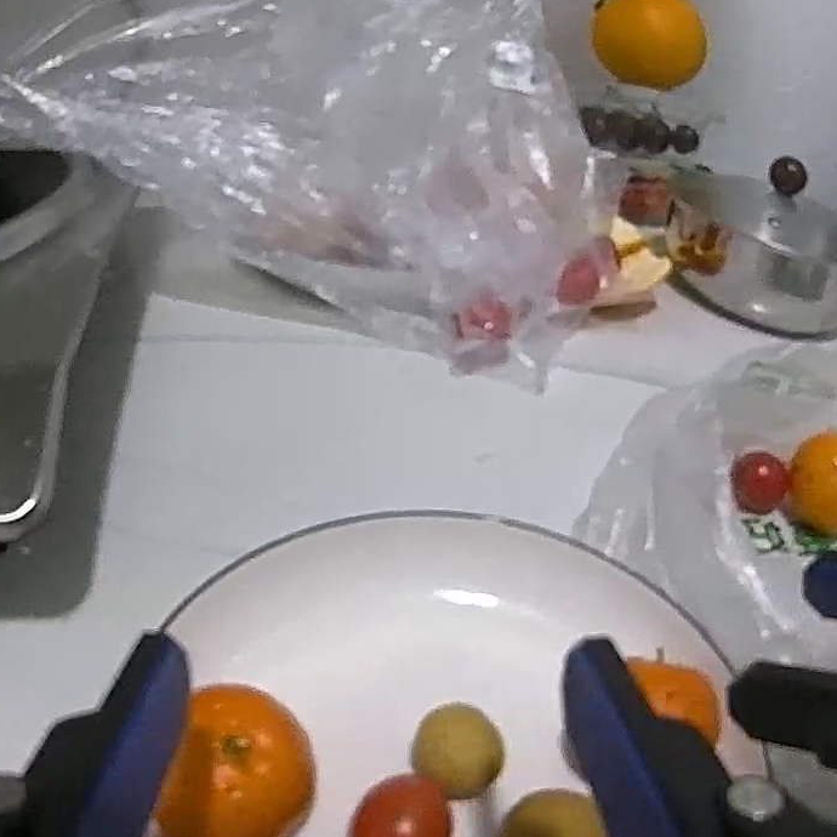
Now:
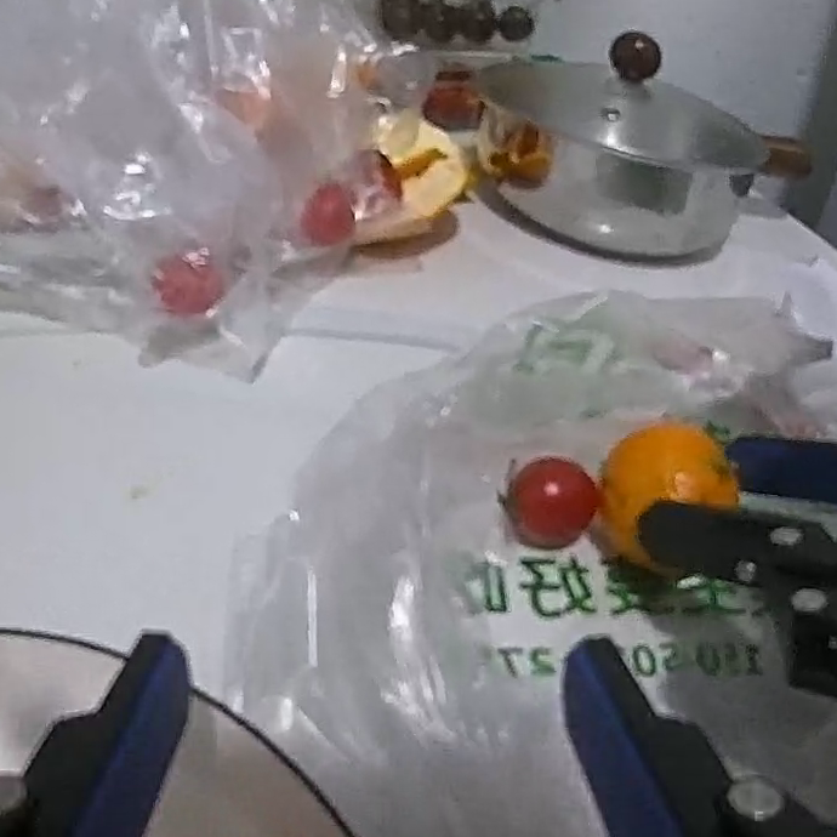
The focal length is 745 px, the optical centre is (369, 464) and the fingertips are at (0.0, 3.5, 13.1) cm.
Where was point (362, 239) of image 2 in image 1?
[599, 302]
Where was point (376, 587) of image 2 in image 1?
[675, 519]
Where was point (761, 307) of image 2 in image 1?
out of view
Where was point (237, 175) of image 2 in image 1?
[535, 243]
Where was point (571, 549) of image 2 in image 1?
[770, 515]
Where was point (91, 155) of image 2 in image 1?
[429, 213]
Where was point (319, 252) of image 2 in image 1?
[572, 309]
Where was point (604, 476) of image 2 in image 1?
[794, 464]
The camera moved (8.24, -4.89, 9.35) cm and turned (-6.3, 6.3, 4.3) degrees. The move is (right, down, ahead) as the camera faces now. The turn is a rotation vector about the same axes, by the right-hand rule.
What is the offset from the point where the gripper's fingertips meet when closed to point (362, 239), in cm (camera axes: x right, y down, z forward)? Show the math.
In image 1: (599, 302)
Lens distortion: too large to triangulate
Depth by eye ≈ 31.9 cm
Right of the camera ≈ -0.3 cm
Down from the camera ≈ -9.9 cm
From the fingertips = (right, down, depth) - fingertips = (-0.3, -9.9, 31.9) - (0.0, 3.5, 13.1) = (-0.3, -13.4, 18.8) cm
Would the fingertips close on that exact spot? no
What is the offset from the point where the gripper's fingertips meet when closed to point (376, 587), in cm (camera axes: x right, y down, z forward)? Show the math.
In image 1: (675, 519)
Lens distortion: too large to triangulate
Depth by eye ≈ 14.4 cm
Right of the camera = (x - centre x) × depth / focal length = (376 - 369) × 14.4 / 745 = 0.1 cm
Down from the camera = (y - centre y) × depth / focal length = (587 - 464) × 14.4 / 745 = 2.4 cm
From the fingertips = (right, down, depth) - fingertips = (0.1, 2.4, 14.4) - (0.0, 3.5, 13.1) = (0.1, -1.1, 1.3) cm
Would the fingertips close on that exact spot? no
